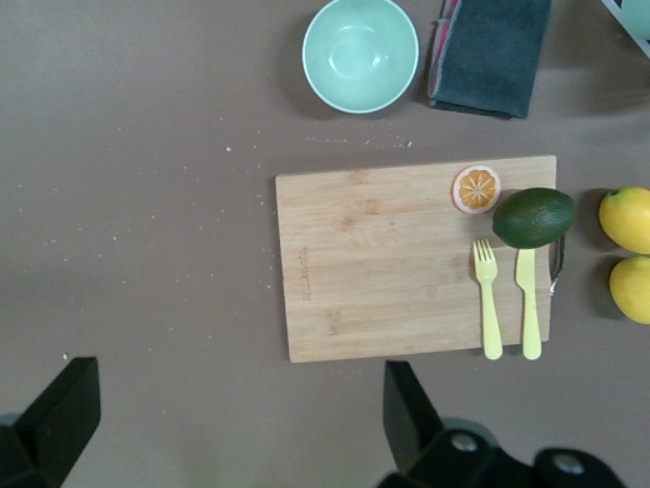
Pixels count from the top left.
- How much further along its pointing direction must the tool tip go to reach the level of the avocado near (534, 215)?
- 34.6 centimeters
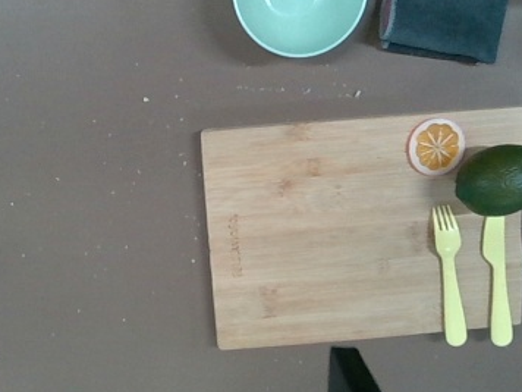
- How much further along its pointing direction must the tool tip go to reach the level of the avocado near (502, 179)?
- 34.7 centimeters
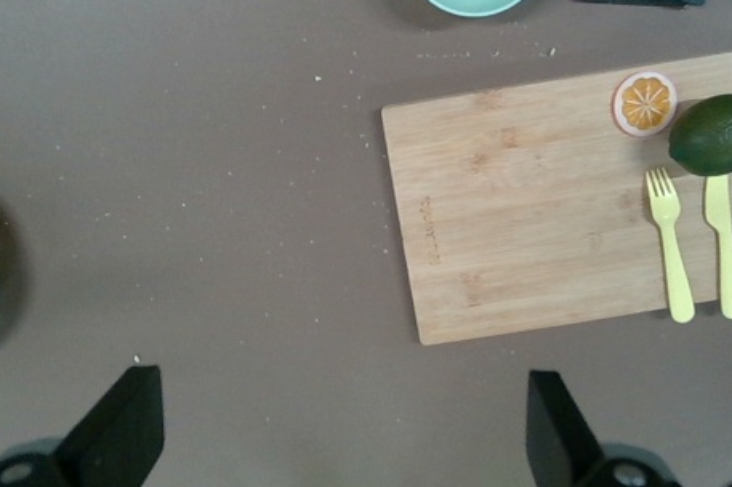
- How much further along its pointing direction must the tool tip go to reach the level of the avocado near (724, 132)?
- 33.8 centimeters
